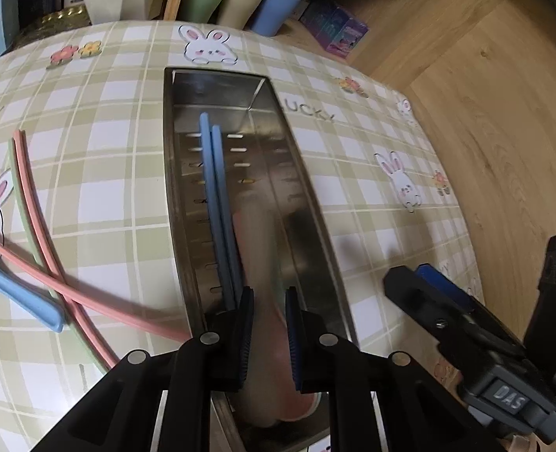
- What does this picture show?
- A black gripper reaches over a long, dark, open container holding blue and pink items, on a checked cloth with rabbit and flower prints, with more colored sticks lying to the left.
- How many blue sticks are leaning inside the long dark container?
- There are two blue sticks inside it.
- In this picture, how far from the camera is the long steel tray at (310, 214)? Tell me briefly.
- Looks like 16.0 cm.
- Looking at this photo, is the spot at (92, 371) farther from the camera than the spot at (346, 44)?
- no
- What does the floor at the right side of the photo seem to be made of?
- It seems to be made of wood, or a wood-look material.
